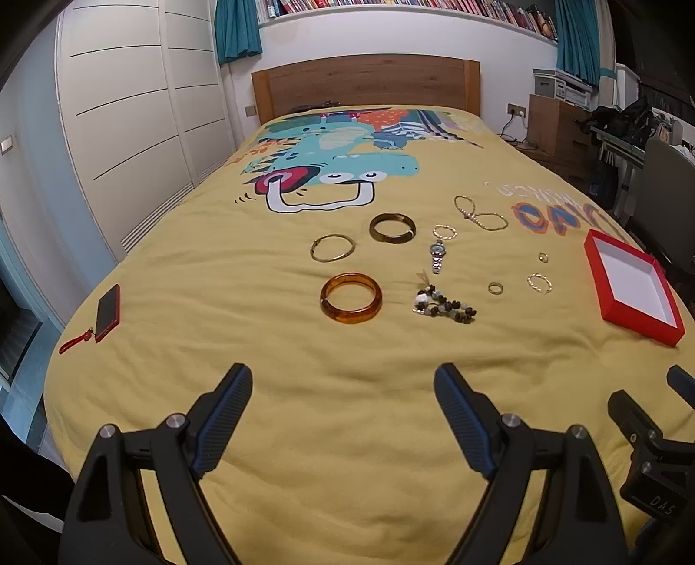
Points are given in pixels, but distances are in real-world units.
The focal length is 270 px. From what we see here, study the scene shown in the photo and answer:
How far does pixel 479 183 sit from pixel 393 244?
35.3cm

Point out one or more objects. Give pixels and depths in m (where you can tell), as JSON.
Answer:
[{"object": "translucent amber bangle", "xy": [351, 298]}, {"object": "red phone", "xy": [107, 312]}, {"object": "yellow bedspread", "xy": [243, 278], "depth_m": 0.382}, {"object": "wooden headboard", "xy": [365, 89], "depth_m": 1.389}]

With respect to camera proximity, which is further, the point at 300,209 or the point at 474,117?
the point at 474,117

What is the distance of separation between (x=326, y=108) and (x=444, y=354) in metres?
1.642

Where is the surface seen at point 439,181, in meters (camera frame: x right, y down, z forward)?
(0.223, -0.261, 0.558)

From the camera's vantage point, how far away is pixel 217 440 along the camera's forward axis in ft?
0.235

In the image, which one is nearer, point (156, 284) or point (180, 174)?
point (156, 284)

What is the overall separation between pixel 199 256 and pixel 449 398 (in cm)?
49.5

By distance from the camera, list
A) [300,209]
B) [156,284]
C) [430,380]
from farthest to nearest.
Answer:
[300,209], [156,284], [430,380]

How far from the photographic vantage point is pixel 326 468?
190 millimetres

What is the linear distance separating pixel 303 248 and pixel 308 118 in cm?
127.3

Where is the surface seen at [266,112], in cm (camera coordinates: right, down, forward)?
(-54.7, -128.5, 152.5)

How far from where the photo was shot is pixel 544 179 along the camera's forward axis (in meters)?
0.611

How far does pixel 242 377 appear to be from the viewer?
0.331 feet

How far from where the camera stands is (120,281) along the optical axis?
1.545 ft

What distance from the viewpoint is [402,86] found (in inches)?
52.97

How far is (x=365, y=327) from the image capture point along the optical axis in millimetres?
296

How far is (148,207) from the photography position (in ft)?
3.136
